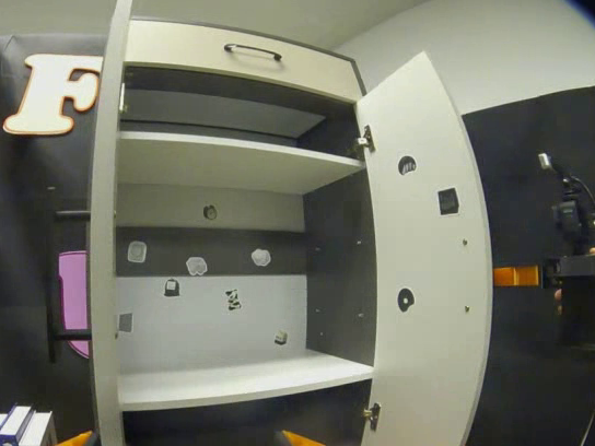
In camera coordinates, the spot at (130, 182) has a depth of 0.673 m.
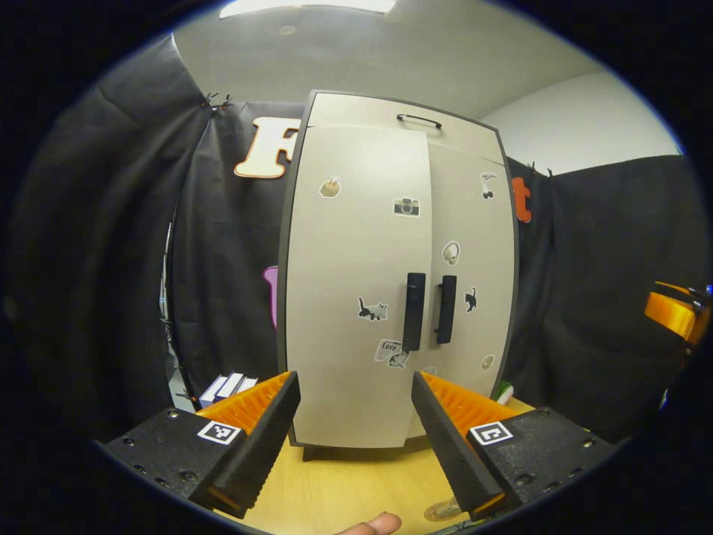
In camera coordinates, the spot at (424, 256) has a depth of 0.405 m.
